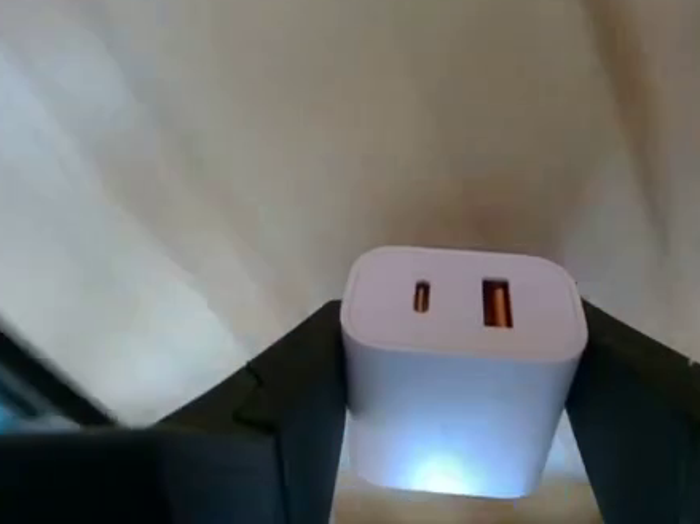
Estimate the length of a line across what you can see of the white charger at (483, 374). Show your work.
Real size: about 3.7 cm
Endpoints: (346, 364), (572, 381)
Apparent size = sqrt((572 - 346)^2 + (381 - 364)^2) = 227 px
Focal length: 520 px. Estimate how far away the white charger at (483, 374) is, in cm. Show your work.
Distance = focal length * real size / apparent size = 520 * 3.7 / 227 = 8.5 cm
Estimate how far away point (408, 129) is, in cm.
9.9
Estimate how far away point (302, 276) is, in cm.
12.6
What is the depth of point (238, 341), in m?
0.143
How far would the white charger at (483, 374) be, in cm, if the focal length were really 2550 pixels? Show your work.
Distance = focal length * real size / apparent size = 2550 * 3.7 / 227 = 41.6 cm
